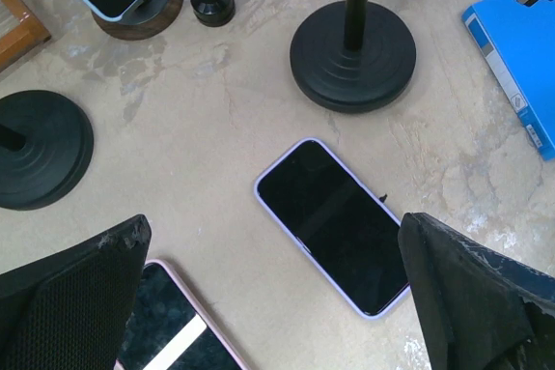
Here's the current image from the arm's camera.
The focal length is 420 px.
How far are the gripper fingertips from the pink-cased phone at (163, 264)?

0.229 m

Whether the black clamp stand at (353, 42) is to the gripper's right.

yes

How far forward is the black clamp stand at (353, 42), measured from the fingertips along where the gripper points?

0.226 m

